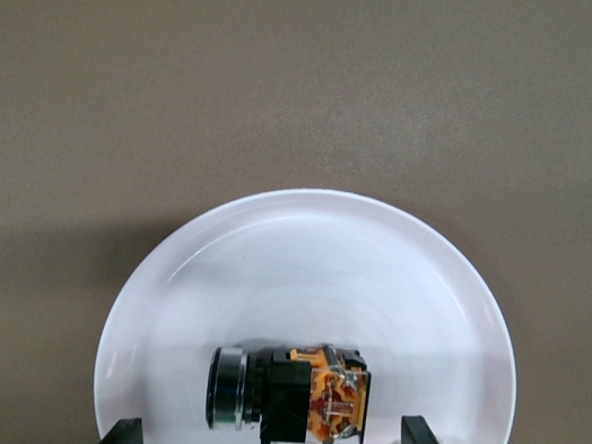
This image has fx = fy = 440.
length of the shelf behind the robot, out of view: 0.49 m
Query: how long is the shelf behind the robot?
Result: 0.49 m
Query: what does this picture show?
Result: a black and orange push-button-style electrical part sits on a round white plate on a brownish surface, with two dark gripper tips at the bottom edge.
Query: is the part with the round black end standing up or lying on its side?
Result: it's lying on its side.
Query: What side-to-side motion aligns the claw with the orange block at (289, 395)?
Result: right: 0.6 centimeters
Query: Distance of the plate at (310, 253) from the gripper fingertips?
Result: about 7.3 centimeters
Query: How much farther forward along the tool axis is the orange block at (289, 395) than the fingertips?
Result: about 1.4 centimeters
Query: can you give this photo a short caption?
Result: a small black and orange component resting on a white plate.
